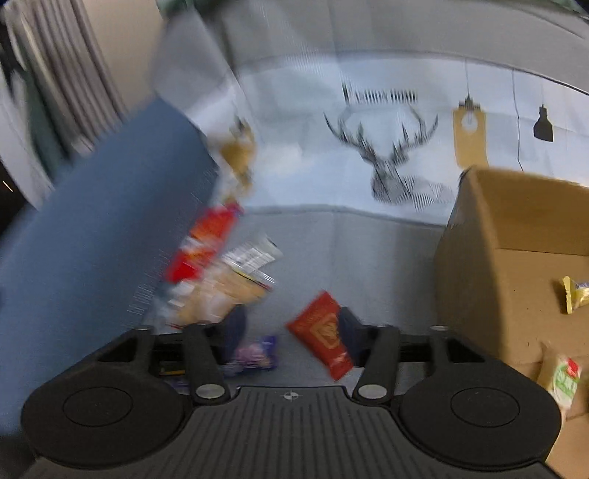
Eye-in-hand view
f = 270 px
The depth at the spot at pixel column 222, row 311 is 0.25 m.
The real-world distance between the spot at pixel column 159, row 325 and the spot at pixel column 57, row 250 is approximately 0.15 m.
Straight-line distance, the spot at pixel column 222, row 311 to the spot at pixel column 299, row 181: 0.23 m.
